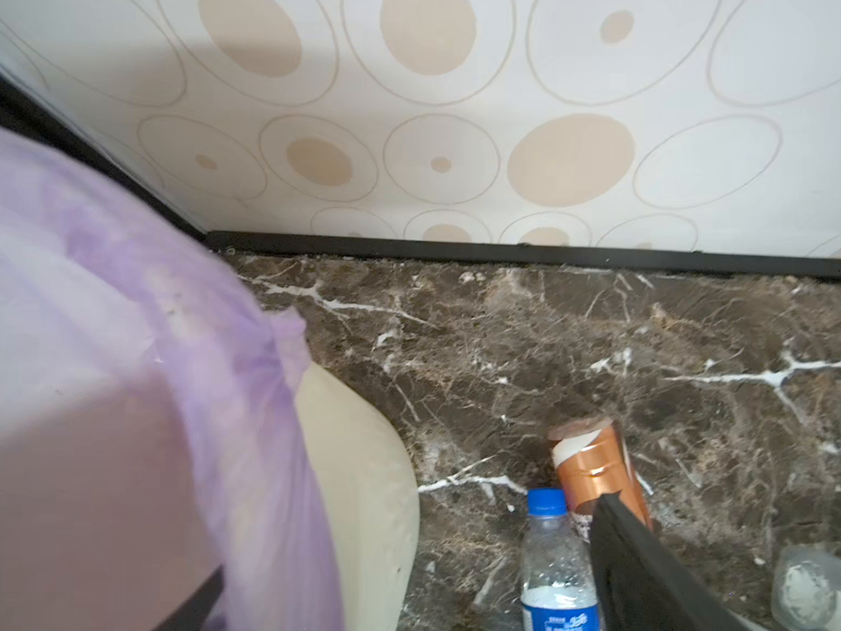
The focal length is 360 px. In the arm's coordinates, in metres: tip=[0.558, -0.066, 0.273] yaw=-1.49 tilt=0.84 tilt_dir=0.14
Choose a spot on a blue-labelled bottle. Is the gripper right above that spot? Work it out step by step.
Blue-labelled bottle: at (559, 595)
Going straight down, the gripper lands at: (463, 480)
Error right in the picture ≈ 0.068 m
Error up in the picture ≈ -0.070 m
Picture right, in the arm's axes = (cos(yaw), sin(yaw)) = (cos(-1.49), sin(-1.49)) = (0.081, -0.997)
Picture up, in the arm's axes = (-sin(yaw), cos(yaw)) = (0.997, 0.081)
Move = error right × picture right + error up × picture up = 0.068 × (0.081, -0.997) + (-0.070) × (0.997, 0.081) = (-0.064, -0.073) m
Target = tip + move = (0.558, -0.066) + (-0.064, -0.073) = (0.494, -0.139) m
Length of the move = √((-0.064)² + (-0.073)²) = 0.097 m
Lined up (within 0.02 m)? 0.097 ≥ 0.02, so no
